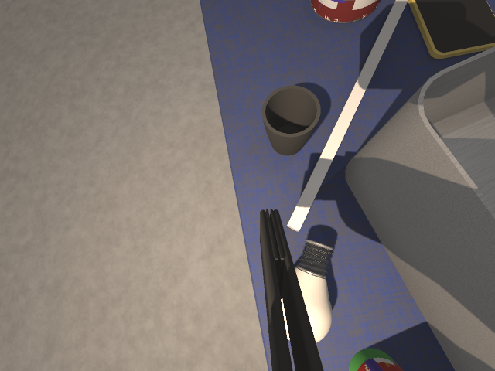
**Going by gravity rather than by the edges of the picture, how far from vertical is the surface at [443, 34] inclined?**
90°

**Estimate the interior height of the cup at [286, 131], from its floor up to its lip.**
5.4 centimetres

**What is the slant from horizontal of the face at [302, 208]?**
0°

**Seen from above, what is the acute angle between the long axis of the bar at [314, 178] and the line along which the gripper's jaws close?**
61°

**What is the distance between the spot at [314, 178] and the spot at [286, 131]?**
6.7 centimetres

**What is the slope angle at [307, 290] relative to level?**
24°

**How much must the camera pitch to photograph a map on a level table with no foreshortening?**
16°

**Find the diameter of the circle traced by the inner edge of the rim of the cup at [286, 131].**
4.4 centimetres

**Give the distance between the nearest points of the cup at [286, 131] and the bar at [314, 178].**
1.8 centimetres

